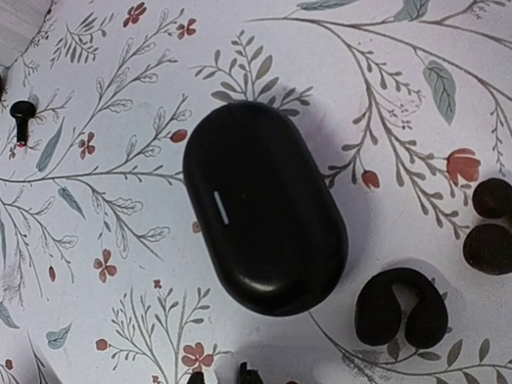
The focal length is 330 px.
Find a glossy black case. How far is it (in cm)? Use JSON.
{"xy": [269, 218], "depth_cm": 8.6}
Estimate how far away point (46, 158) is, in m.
0.175
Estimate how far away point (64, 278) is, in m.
0.153
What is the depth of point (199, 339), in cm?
11.4
